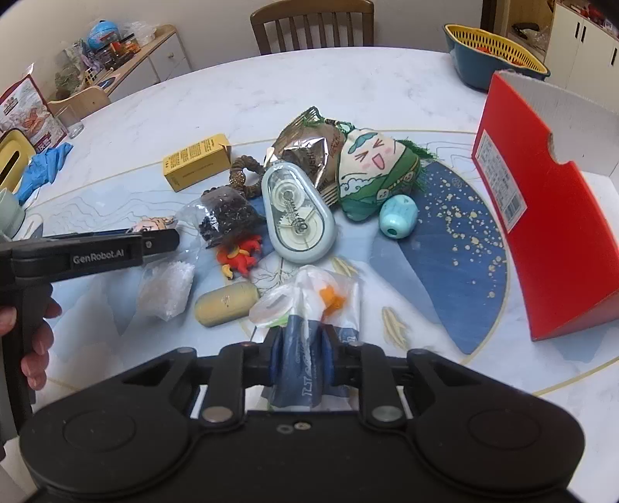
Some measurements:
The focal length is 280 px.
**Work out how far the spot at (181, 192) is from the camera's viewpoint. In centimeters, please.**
30 cm

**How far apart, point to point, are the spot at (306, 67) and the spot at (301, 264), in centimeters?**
38 cm

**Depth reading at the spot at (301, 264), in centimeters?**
23 cm

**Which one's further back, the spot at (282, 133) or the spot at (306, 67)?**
the spot at (306, 67)

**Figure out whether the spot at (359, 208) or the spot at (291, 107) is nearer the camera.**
the spot at (359, 208)

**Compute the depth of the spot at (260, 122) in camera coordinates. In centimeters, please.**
34 cm

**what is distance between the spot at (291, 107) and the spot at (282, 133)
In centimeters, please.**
12 cm

